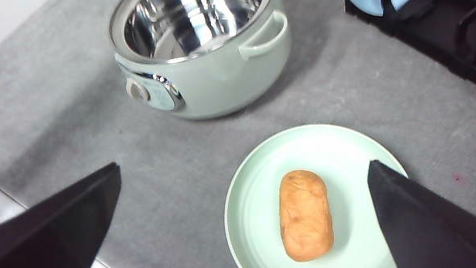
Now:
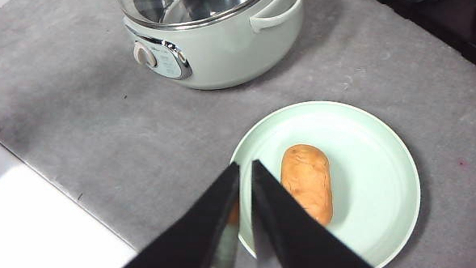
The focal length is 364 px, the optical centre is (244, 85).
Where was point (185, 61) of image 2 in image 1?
[177, 94]
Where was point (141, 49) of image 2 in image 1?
[133, 85]
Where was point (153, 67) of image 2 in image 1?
[147, 101]
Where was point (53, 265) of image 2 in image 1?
out of view
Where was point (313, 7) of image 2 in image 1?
[301, 31]
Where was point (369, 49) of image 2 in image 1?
[358, 69]
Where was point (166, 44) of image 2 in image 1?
[158, 77]
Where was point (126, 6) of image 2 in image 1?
[117, 43]
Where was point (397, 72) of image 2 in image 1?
[387, 90]
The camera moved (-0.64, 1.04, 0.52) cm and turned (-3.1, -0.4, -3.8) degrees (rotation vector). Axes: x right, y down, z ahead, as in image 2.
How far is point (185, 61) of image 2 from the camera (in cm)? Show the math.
Same point in image 1: (177, 94)
Lens distortion: small
With the camera's turn undone = (177, 94) rotated by (3.1, 0.4, 3.8) degrees = (180, 70)
Disparity in y = 70 - 61 = 9 px, too small to triangulate
Depth by eye ≈ 45.7 cm
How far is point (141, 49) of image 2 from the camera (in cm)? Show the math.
Same point in image 1: (133, 85)
Lens distortion: small
With the camera's turn undone = (133, 85) rotated by (3.1, 0.4, 3.8) degrees = (136, 58)
Disparity in y = 58 - 49 = 9 px, too small to triangulate
Depth by eye ≈ 47.1 cm
